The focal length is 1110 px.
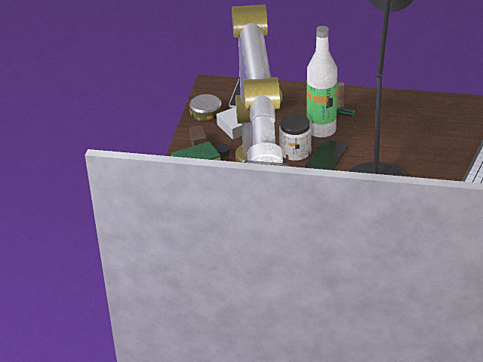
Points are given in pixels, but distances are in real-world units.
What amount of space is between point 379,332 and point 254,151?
0.469m

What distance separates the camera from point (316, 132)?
9.442 feet

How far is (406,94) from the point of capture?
9.915 ft

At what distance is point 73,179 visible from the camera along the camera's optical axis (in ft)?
14.182

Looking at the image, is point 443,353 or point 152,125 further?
point 152,125

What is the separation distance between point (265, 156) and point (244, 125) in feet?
1.310

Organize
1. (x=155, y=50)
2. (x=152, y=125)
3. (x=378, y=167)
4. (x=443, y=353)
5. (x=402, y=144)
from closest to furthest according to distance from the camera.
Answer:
(x=443, y=353), (x=378, y=167), (x=402, y=144), (x=152, y=125), (x=155, y=50)

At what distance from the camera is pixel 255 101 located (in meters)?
2.408

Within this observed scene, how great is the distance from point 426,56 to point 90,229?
1760 mm

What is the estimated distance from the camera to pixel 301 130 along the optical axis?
2752mm

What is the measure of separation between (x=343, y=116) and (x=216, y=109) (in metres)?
0.336

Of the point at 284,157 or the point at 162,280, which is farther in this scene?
the point at 284,157

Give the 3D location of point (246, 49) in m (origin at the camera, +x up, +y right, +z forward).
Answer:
(0.291, 0.011, 2.467)

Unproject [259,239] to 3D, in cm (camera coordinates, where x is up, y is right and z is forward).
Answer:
(-11.9, 3.8, 227.5)

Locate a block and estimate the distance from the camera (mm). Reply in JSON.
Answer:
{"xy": [197, 135], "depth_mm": 2841}

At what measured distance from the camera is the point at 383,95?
9.919ft

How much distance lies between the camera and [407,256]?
2.228m

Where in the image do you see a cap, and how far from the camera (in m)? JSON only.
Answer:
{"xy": [223, 149], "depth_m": 2.826}

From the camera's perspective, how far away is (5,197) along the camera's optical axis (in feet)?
13.944
